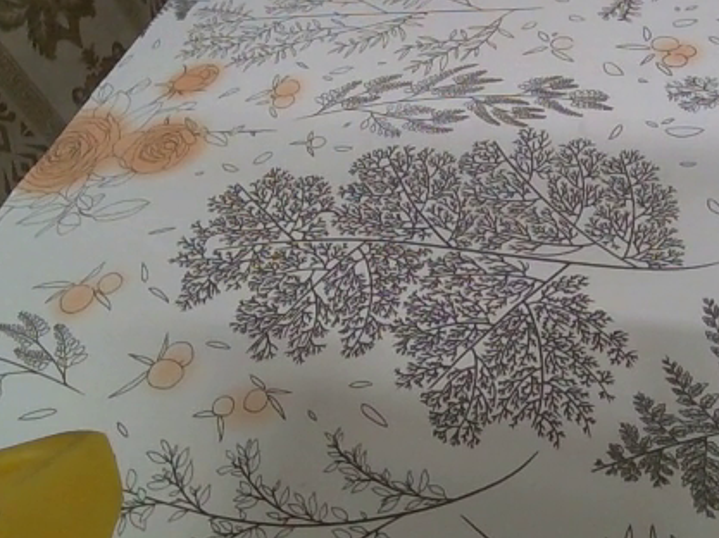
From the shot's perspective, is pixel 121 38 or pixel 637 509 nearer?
pixel 637 509

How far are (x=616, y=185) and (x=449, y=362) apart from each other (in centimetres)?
7.6

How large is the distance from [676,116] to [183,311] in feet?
0.55

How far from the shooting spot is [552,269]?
0.605 feet

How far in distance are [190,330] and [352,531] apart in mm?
79

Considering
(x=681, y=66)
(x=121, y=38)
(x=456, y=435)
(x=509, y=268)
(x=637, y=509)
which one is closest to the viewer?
(x=637, y=509)

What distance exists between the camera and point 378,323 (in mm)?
190

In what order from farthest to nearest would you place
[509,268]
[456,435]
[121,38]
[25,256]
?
1. [121,38]
2. [25,256]
3. [509,268]
4. [456,435]

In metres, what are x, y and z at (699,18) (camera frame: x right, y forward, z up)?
(0.125, 0.229, 0.092)

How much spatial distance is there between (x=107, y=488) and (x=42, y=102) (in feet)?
0.99

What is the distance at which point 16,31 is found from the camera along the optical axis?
33.0 cm

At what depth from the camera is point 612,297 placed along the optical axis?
17.4cm

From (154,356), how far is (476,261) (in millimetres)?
97

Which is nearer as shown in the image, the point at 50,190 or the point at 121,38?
the point at 50,190

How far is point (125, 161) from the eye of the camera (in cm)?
26.0

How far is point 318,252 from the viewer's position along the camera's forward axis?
211mm

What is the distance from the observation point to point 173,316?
211 millimetres

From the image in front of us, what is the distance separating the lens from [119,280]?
225mm

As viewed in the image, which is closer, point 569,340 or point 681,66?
point 569,340

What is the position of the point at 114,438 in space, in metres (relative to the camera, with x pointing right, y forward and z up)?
(-0.065, 0.191, -0.045)

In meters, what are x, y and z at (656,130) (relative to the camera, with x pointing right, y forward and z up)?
(0.095, 0.204, 0.044)

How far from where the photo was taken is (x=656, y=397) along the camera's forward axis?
0.16 meters

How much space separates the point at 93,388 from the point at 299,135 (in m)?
0.11
